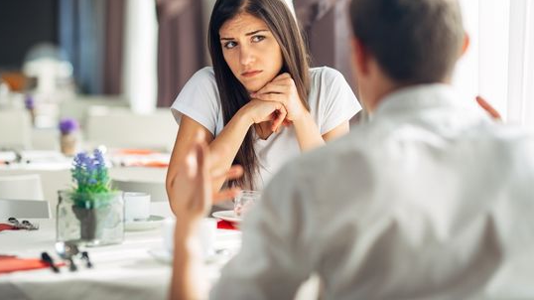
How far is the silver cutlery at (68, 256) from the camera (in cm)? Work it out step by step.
Edges: (69, 241), (69, 271)
Real size: about 5.9 cm
Size in pixels = 271 - 241 = 30 px
Focal length: about 920 px
Distance = focal length * real size / size in pixels = 920 * 5.9 / 30 = 180.9 cm
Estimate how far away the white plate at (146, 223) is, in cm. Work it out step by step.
Edges: (124, 228), (164, 219)
Real size: about 9.7 cm
Size in pixels = sqrt((164 - 124)^2 + (228 - 219)^2) = 41 px
Distance = focal length * real size / size in pixels = 920 * 9.7 / 41 = 217.7 cm
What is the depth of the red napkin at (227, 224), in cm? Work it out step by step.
Edges: (216, 223), (238, 225)
Real size: about 5.3 cm
Size in pixels = sqrt((238 - 216)^2 + (225 - 223)^2) = 22 px
Distance = focal length * real size / size in pixels = 920 * 5.3 / 22 = 221.6 cm
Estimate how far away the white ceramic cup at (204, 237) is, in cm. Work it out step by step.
Edges: (163, 237), (216, 237)
Real size: about 10.3 cm
Size in pixels = 216 - 163 = 53 px
Distance = focal length * real size / size in pixels = 920 * 10.3 / 53 = 178.8 cm
